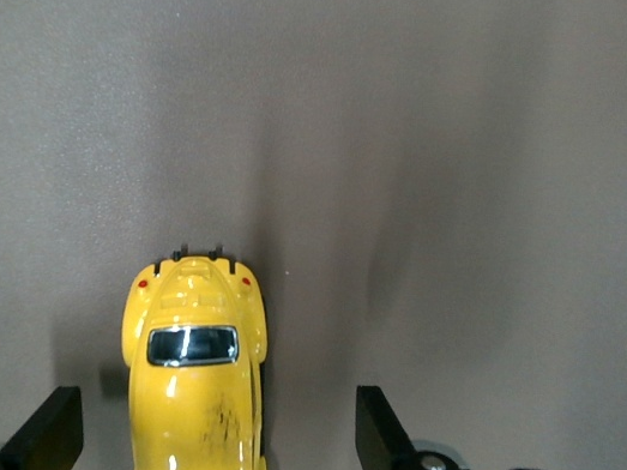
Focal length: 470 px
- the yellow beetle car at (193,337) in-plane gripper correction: Left: 1cm / up: 3cm.
